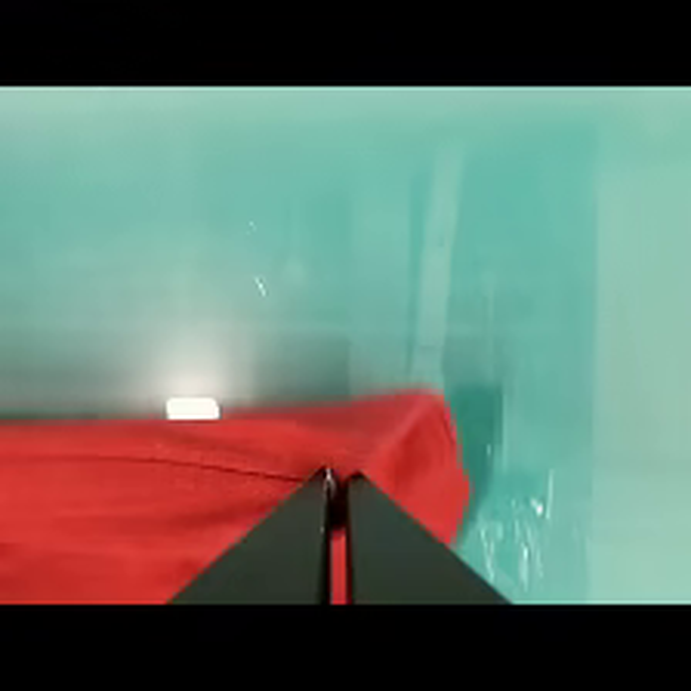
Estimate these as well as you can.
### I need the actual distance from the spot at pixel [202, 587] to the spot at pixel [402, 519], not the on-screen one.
1.8 inches

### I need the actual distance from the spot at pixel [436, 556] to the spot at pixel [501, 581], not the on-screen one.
8.7 inches

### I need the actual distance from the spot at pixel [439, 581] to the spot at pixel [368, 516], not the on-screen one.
1.2 inches

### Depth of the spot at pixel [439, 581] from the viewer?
4.4 inches

